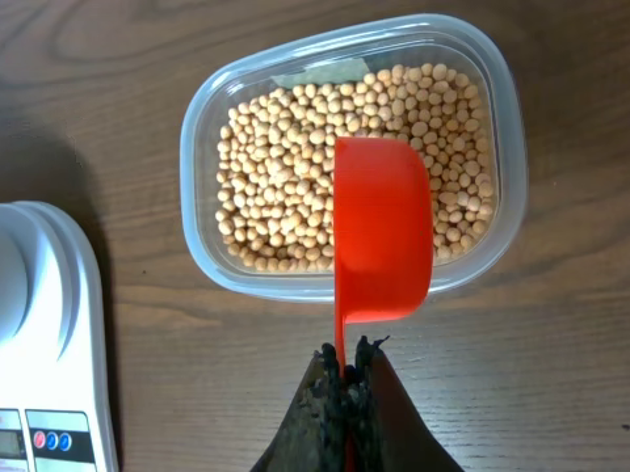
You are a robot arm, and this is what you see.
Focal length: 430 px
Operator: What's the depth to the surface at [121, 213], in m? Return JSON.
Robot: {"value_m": 0.33}
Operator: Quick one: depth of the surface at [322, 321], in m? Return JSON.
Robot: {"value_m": 0.27}
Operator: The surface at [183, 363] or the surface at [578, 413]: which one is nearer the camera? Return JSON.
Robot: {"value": "surface at [578, 413]"}
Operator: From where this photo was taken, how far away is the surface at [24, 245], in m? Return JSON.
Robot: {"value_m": 0.32}
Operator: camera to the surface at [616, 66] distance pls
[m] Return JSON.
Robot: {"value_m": 0.21}
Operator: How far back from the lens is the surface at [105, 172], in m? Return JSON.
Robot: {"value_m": 0.34}
